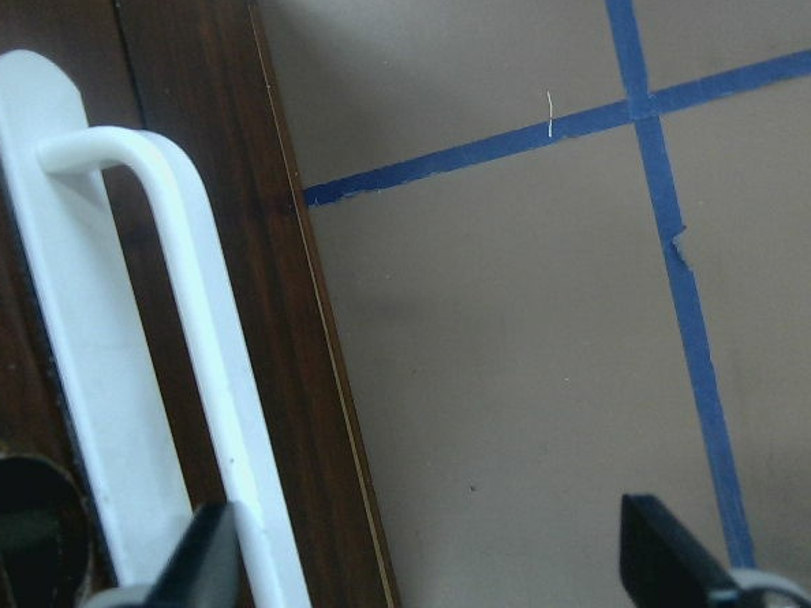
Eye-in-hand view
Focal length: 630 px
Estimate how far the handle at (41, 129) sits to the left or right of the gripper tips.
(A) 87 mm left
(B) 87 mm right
A
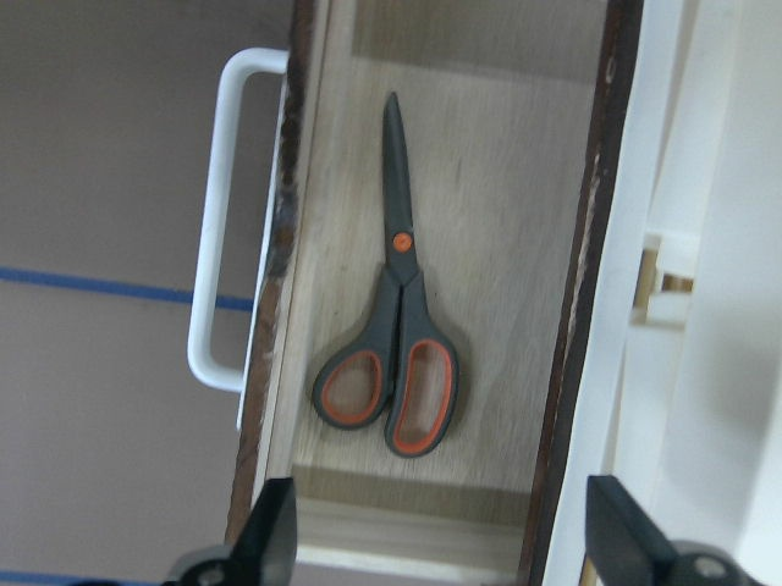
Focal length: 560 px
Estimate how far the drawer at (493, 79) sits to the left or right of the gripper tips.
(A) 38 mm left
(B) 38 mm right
B
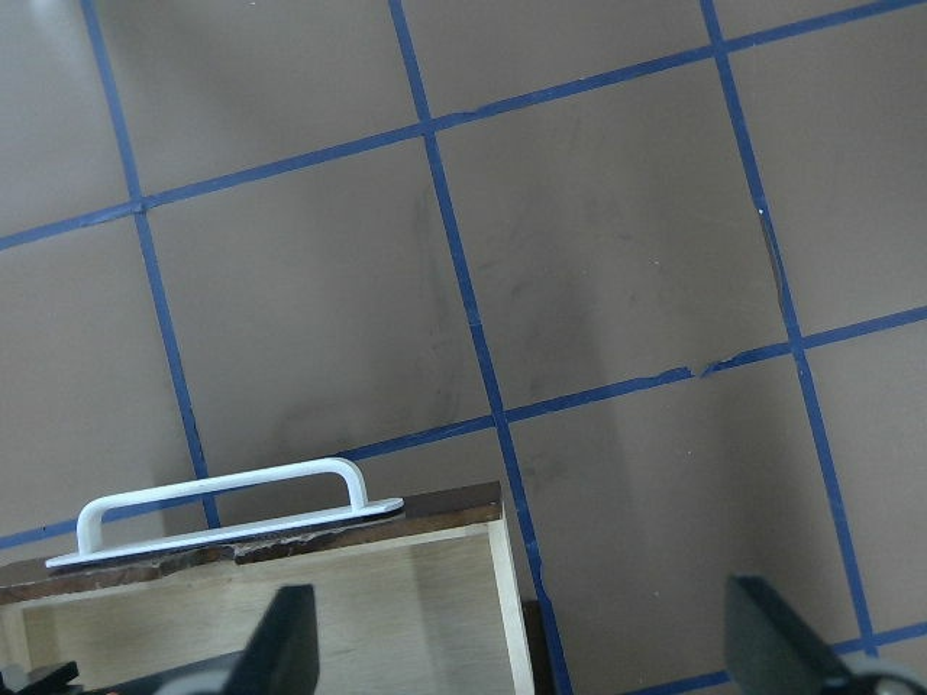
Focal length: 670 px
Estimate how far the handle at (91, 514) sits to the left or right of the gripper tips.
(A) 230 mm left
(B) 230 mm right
A
